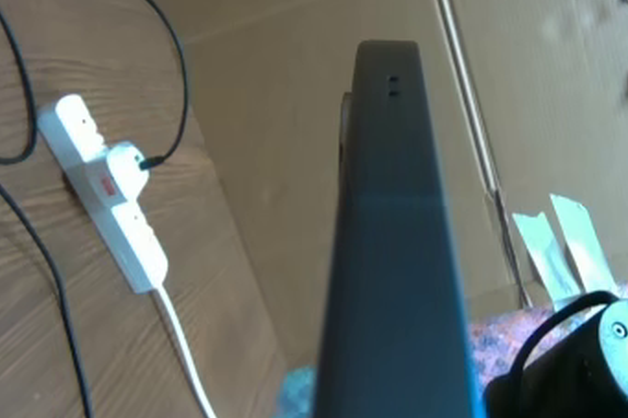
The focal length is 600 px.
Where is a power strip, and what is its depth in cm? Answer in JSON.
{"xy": [102, 168], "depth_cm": 54.7}
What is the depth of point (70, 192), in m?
0.559
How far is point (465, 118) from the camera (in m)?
0.979
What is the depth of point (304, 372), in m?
1.115
